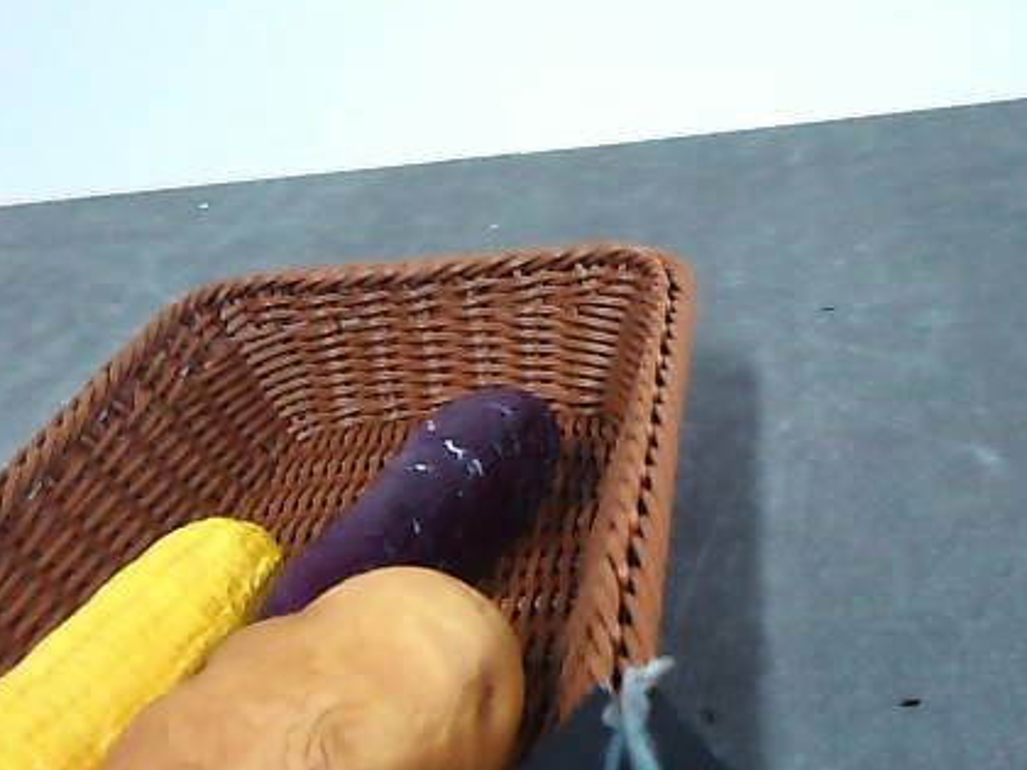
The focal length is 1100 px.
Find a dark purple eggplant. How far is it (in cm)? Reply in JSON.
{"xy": [424, 495], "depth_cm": 30.3}
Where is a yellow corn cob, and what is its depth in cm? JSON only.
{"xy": [57, 707], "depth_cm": 24.2}
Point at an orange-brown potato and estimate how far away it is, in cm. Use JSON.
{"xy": [314, 732], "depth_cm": 20.9}
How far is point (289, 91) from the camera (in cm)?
70.6
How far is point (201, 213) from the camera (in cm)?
69.6
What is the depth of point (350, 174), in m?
0.730
